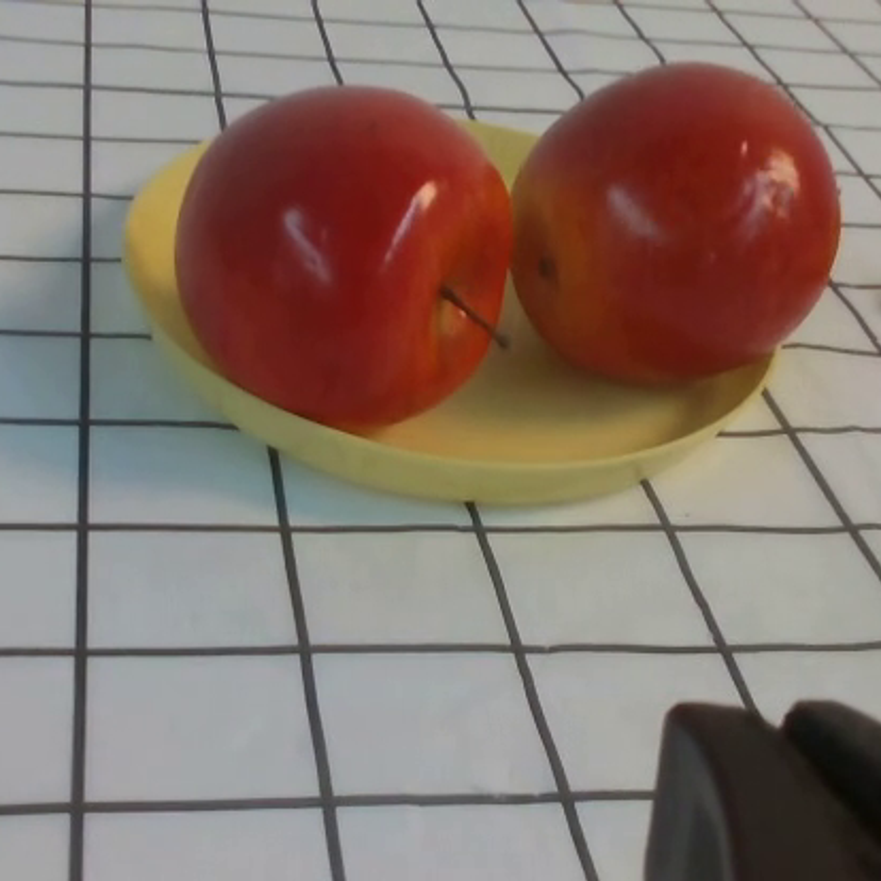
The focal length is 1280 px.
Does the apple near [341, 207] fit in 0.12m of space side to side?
yes

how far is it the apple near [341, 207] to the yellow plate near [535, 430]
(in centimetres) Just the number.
9.2

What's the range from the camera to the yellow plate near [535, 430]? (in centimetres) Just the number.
34.5

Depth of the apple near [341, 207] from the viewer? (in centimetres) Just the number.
28.7

